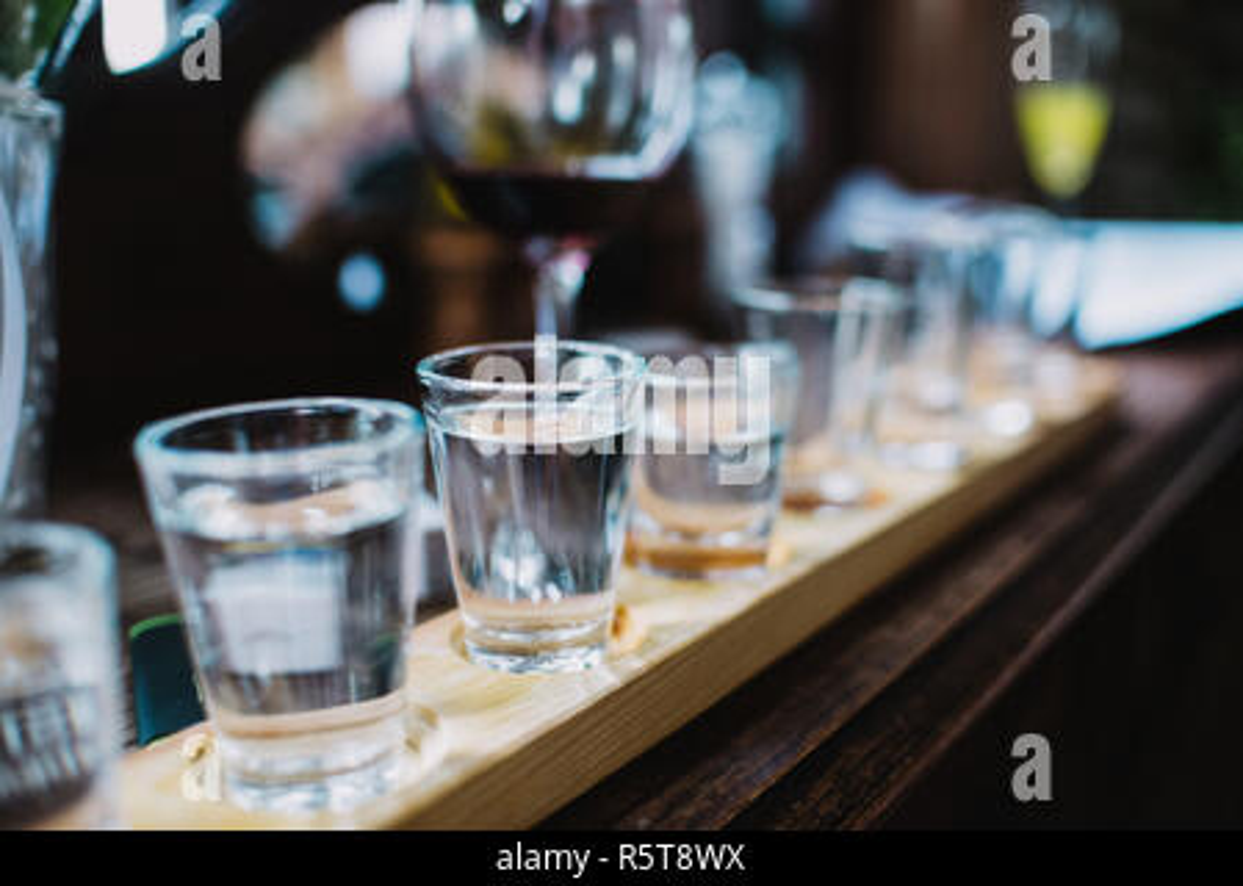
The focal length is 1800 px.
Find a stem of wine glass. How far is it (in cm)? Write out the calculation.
Pixel: (557, 283)
Endpoints: (552, 336), (563, 242)
Size in pixels = sqrt((563 - 552)^2 + (336 - 242)^2) = 95 px
Actual size: about 2.5 cm
Distance = focal length * actual size / size in pixels = 1800 * 2.5 / 95 = 47.4 cm
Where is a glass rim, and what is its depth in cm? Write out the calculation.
Pixel: (272, 458)
Endpoints: (134, 449), (422, 422)
Size in pixels = sqrt((422 - 134)^2 + (449 - 422)^2) = 289 px
Actual size: about 4.7 cm
Distance = focal length * actual size / size in pixels = 1800 * 4.7 / 289 = 29.3 cm
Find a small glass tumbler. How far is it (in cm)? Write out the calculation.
Pixel: (294, 588)
Endpoints: (275, 402), (319, 807)
Size in pixels = sqrt((319 - 275)^2 + (807 - 402)^2) = 407 px
Actual size: about 6.8 cm
Distance = focal length * actual size / size in pixels = 1800 * 6.8 / 407 = 30.1 cm
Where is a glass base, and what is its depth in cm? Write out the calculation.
Pixel: (314, 760)
Endpoints: (225, 773), (405, 743)
Size in pixels = sqrt((405 - 225)^2 + (773 - 743)^2) = 182 px
Actual size: about 3.1 cm
Distance = focal length * actual size / size in pixels = 1800 * 3.1 / 182 = 30.7 cm
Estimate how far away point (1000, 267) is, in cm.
61.0
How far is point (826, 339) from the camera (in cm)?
48.6
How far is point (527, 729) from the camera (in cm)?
32.4
